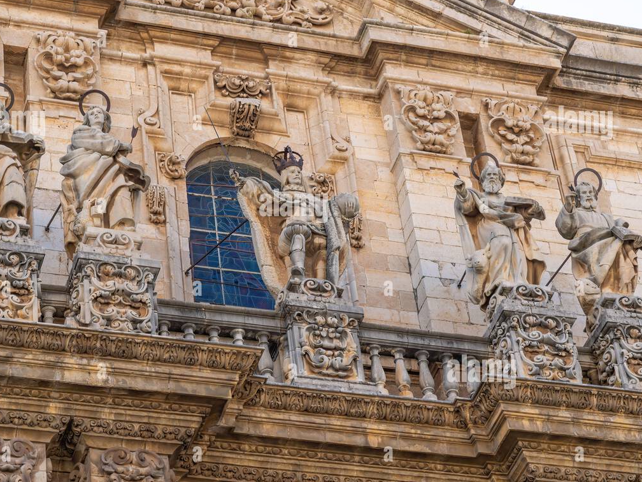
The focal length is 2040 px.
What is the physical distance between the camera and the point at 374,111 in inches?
956

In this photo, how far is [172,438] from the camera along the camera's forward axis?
18.1 m

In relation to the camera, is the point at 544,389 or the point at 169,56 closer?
the point at 544,389

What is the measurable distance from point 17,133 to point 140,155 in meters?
2.83

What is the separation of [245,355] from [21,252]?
7.36ft

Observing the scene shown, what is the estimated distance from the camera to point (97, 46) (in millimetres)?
23041

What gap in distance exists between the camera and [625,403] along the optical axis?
771 inches

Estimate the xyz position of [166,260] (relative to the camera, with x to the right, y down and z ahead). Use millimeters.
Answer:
(-1630, 205, 21527)

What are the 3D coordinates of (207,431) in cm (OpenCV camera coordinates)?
(-103, 173, 1860)

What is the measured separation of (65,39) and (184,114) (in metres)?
1.61

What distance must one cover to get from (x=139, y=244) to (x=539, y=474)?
14.2ft

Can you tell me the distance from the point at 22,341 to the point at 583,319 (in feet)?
23.8

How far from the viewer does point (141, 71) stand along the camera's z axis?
23470 millimetres

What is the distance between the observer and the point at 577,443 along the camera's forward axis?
762 inches

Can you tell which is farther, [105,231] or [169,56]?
[169,56]

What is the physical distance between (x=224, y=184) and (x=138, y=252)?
4214mm

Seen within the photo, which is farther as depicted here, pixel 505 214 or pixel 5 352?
pixel 505 214

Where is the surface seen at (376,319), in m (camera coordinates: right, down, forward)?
(0.59, 0.83, 21.81)

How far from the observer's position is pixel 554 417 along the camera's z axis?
19270mm

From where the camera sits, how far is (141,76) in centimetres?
2341

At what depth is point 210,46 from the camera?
23870 mm
